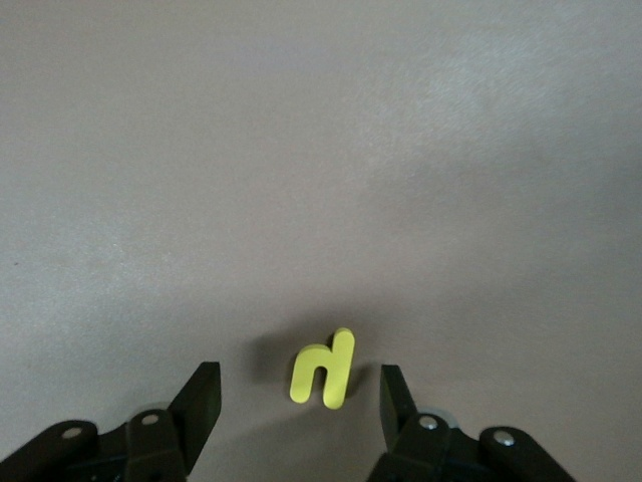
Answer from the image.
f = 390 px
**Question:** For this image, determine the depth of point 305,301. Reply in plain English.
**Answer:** From the look of it, point 305,301 is 169 millimeters from the camera.

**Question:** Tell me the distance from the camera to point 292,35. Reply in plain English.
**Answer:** Relative to the camera, point 292,35 sits at a depth of 164 millimeters.

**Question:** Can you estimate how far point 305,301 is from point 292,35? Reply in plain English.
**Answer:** Going straight from point 292,35 to point 305,301 covers 113 millimeters.

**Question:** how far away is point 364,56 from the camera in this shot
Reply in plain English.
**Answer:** The distance between the lens and point 364,56 is 164 millimeters.

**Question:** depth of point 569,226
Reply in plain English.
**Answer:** The distance from the camera to point 569,226 is 166 millimeters.

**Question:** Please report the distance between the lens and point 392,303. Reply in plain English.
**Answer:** From the look of it, point 392,303 is 168 millimeters from the camera.

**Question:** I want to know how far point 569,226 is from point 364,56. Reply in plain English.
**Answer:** From point 569,226 to point 364,56 it is 114 millimeters.

